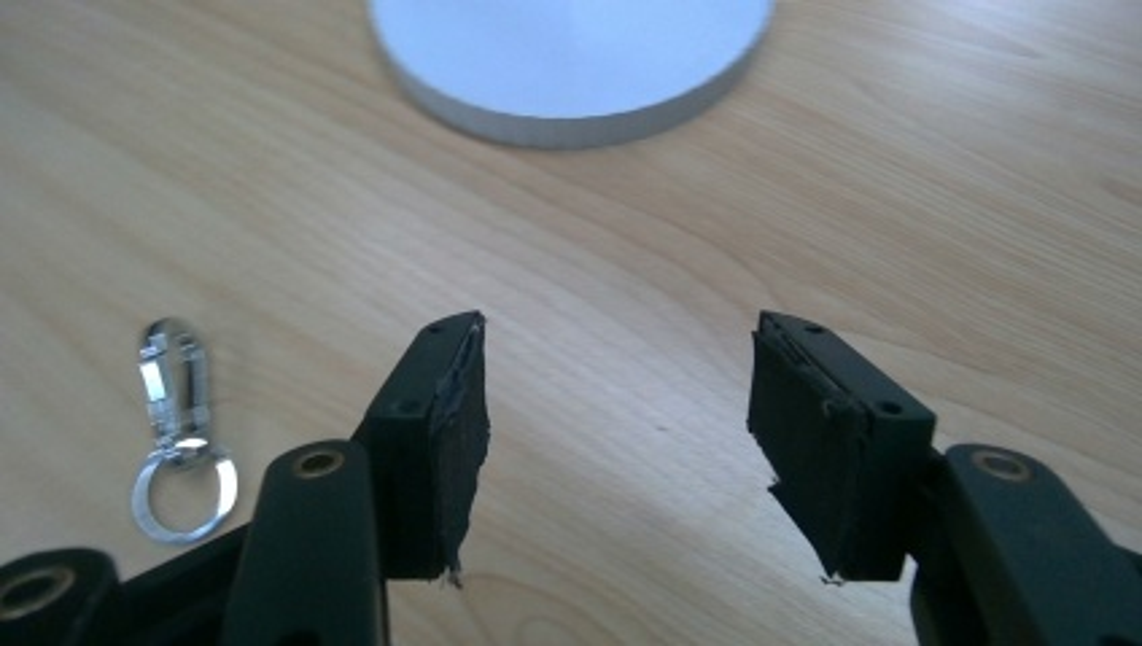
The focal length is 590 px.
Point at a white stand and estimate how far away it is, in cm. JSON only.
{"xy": [540, 74], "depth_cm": 22.0}
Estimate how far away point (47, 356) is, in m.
0.193
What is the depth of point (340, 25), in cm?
25.5
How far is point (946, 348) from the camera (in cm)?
18.4
